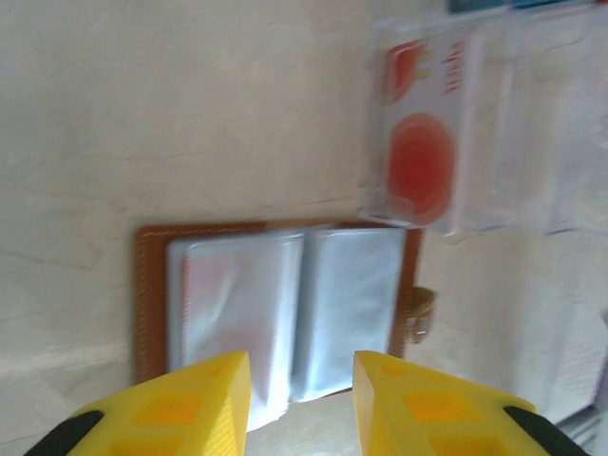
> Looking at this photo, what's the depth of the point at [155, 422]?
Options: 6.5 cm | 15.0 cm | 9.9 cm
6.5 cm
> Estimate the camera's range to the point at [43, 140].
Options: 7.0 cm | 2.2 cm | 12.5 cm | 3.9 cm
12.5 cm
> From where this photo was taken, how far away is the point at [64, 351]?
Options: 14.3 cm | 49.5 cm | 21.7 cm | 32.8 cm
14.3 cm
